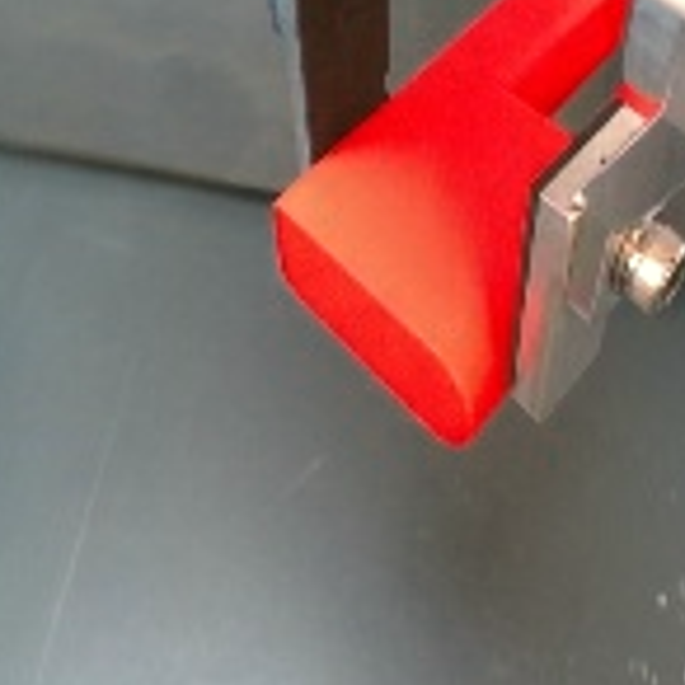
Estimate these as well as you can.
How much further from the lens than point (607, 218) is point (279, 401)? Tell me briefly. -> Around 170 mm deeper.
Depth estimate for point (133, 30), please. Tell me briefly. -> About 314 mm.
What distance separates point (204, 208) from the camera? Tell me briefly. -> The camera is 322 mm from point (204, 208).
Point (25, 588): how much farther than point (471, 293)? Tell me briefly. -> About 119 mm further away.
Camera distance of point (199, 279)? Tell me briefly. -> The camera is 305 mm from point (199, 279).
